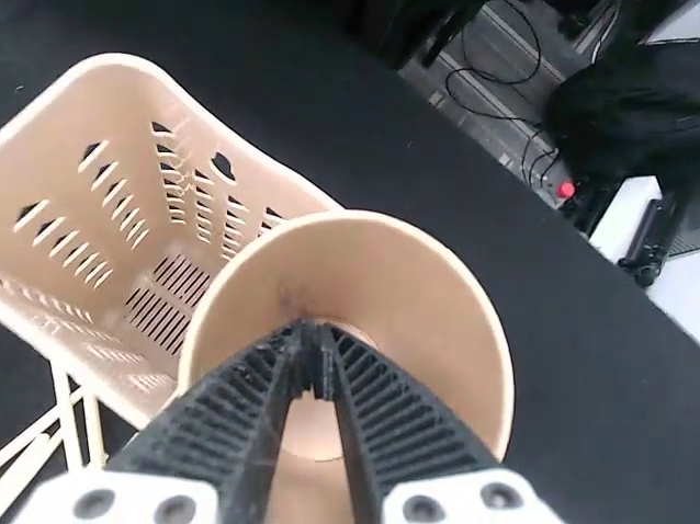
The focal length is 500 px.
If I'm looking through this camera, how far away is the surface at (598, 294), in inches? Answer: 13.4in, roughly.
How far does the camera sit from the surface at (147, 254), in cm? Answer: I'd say 26.3cm.
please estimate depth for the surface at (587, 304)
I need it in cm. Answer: The surface at (587, 304) sits about 33.6cm away.
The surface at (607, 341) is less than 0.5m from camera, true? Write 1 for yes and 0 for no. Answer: 1
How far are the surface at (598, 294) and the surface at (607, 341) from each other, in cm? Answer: Just about 3.1cm.
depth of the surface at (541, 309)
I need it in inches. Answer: Estimated at 12.9in.
